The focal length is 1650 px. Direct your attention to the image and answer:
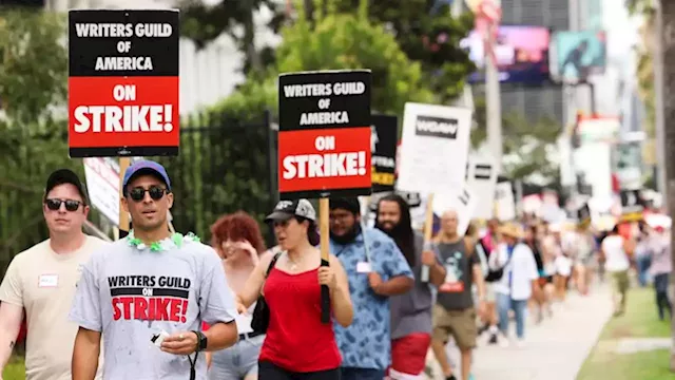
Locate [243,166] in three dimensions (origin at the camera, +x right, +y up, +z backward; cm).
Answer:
(-97, 24, -1695)

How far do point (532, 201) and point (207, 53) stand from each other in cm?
1528

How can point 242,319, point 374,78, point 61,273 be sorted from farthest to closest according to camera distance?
1. point 374,78
2. point 242,319
3. point 61,273

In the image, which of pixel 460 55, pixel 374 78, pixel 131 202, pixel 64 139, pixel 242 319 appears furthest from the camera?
pixel 460 55

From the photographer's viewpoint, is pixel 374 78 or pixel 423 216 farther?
pixel 374 78

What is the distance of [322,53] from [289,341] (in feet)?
69.8

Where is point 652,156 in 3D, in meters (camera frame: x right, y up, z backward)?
(14.56, 1.54, -76.31)

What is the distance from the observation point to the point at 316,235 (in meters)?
9.34

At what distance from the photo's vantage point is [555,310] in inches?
1244

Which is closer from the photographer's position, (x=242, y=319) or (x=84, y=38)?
(x=84, y=38)

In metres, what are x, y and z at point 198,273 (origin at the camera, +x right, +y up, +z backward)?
(-0.52, -0.32, -6.22)

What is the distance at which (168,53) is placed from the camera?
8.10 m

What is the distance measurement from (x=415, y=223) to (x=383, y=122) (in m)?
3.82

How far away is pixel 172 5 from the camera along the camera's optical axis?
36156 millimetres

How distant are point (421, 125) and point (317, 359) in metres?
6.28

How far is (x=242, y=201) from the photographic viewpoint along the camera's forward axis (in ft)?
55.4

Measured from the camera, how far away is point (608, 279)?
5131 centimetres

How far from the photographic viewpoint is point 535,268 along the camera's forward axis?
22.9 meters

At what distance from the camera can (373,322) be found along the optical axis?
1006 cm

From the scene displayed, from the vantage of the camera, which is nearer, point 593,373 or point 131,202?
point 131,202

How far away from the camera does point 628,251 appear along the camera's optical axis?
130ft

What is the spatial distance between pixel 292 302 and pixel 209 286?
2352 millimetres

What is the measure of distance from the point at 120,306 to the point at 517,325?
16200 millimetres
